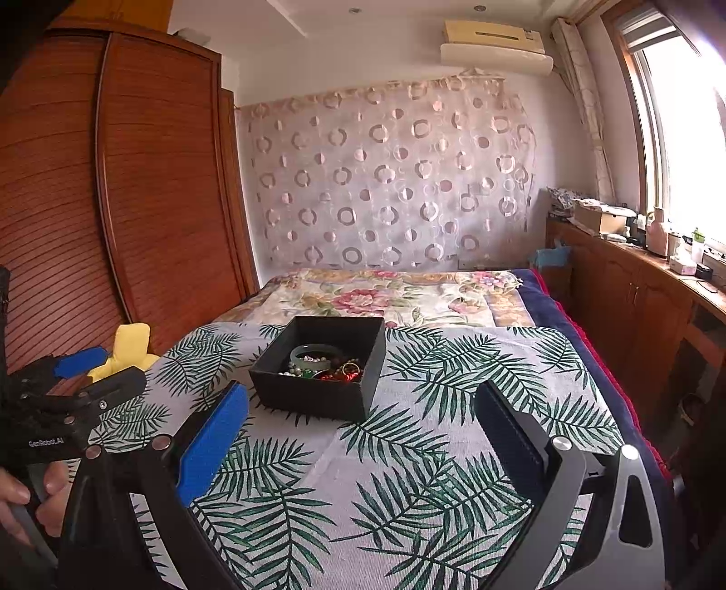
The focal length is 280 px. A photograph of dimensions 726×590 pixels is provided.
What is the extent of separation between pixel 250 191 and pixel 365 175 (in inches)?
39.67

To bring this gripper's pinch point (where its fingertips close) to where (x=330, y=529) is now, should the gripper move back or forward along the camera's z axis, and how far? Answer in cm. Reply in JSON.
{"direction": "forward", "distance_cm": 3.8}

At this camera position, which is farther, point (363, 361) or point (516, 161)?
point (516, 161)

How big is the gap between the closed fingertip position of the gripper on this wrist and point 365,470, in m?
0.142

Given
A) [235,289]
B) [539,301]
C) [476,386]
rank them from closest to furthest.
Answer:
[476,386], [539,301], [235,289]

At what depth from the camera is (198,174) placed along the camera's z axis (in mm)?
1027

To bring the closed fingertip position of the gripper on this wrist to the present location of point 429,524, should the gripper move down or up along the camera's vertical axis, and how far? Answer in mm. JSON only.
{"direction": "down", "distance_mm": 132}

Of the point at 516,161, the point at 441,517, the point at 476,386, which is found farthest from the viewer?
the point at 516,161

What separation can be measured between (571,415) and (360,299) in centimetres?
108.4

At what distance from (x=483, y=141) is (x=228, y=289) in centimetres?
196.1

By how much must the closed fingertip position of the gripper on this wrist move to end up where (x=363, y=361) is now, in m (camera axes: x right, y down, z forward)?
(0.002, 0.037, 0.237)

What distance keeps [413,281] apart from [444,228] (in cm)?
83.9

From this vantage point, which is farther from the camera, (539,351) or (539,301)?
(539,301)

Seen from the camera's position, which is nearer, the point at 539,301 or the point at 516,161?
the point at 539,301

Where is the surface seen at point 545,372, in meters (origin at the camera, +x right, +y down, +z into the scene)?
(0.231, 0.083, 0.291)

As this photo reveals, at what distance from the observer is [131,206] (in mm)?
701

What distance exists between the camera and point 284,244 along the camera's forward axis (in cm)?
230.3

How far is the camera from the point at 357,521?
17.3 centimetres

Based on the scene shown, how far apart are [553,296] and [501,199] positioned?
810 millimetres

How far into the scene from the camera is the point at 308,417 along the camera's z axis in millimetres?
286

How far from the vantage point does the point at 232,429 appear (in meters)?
0.091

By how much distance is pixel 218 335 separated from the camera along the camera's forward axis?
1.578 feet

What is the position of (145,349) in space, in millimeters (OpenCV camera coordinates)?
(-582, 116, 582)

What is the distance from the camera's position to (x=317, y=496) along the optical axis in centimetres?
19.7

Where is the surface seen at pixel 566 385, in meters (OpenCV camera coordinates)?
(0.246, 0.095, 0.261)

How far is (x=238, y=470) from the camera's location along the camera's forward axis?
22.1cm

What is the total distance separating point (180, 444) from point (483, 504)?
21.9 cm
